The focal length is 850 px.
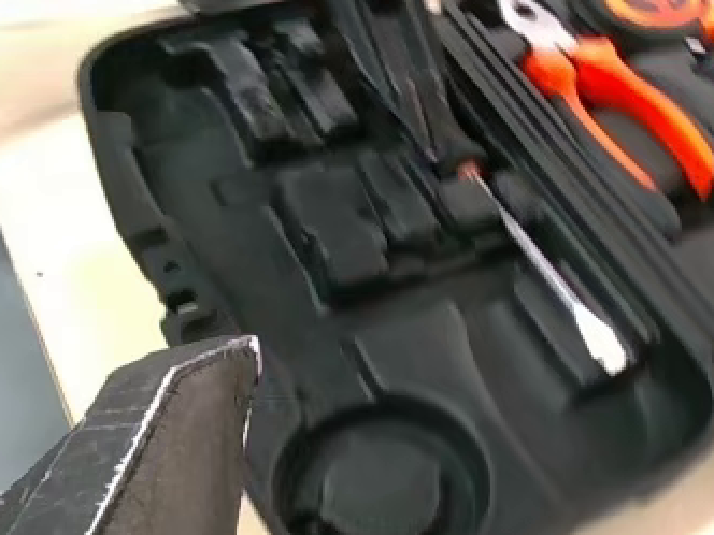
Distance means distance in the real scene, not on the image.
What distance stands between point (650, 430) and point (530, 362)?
0.139ft

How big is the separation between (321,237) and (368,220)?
2.0cm

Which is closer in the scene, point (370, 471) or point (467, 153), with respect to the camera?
point (370, 471)

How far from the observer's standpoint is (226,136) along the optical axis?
333 mm

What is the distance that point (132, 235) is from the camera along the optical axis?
0.893 feet

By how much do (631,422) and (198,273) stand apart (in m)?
0.137

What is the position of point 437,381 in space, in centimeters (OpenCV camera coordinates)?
(2.4, 3.3, 24.6)

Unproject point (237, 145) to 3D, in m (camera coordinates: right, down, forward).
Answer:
(-0.042, -0.045, 0.330)

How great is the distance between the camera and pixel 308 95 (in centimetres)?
33.8

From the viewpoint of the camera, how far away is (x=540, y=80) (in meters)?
0.332

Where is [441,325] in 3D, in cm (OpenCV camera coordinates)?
(2.6, 1.8, 25.8)

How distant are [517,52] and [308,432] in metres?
0.187

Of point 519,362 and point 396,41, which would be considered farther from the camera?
point 396,41

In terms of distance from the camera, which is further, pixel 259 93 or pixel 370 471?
pixel 259 93

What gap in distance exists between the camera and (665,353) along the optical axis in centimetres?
25.4

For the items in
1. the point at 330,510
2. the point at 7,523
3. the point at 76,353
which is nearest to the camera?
the point at 7,523

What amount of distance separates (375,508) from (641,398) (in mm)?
89

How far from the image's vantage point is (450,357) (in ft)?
0.823

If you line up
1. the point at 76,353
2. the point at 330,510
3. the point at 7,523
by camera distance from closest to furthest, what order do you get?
the point at 7,523, the point at 330,510, the point at 76,353

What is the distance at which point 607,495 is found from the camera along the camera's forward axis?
213 mm

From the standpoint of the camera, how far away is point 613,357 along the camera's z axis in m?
0.259

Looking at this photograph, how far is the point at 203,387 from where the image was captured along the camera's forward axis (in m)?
0.085

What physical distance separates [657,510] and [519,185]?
0.120m
